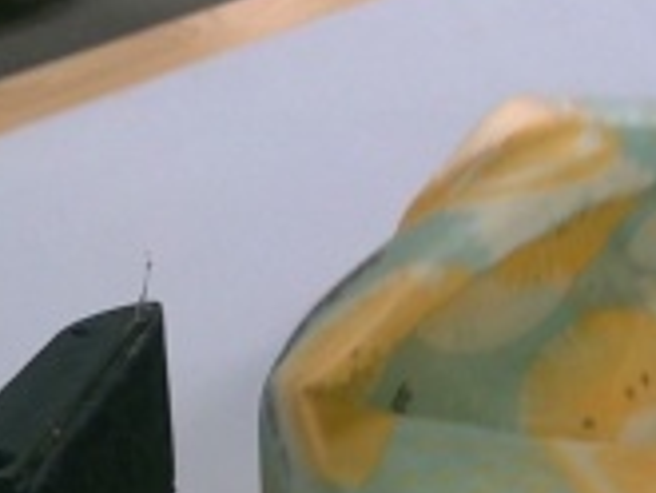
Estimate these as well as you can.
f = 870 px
The depth of the surface at (459, 21) is 41 centimetres.
Measured in 3D, the distance from the surface at (459, 21) to the surface at (463, 45) is 2 centimetres.
Looking through the camera, the surface at (463, 45) is about 39 centimetres away.
The surface at (570, 387) appears at a camera distance of 13 centimetres.
